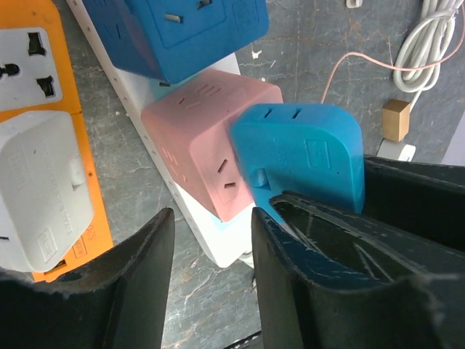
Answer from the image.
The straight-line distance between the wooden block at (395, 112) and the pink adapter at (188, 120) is 36.0 centimeters.
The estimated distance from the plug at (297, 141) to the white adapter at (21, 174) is 10.9 centimeters.
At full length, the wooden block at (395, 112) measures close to 5.7 centimeters.
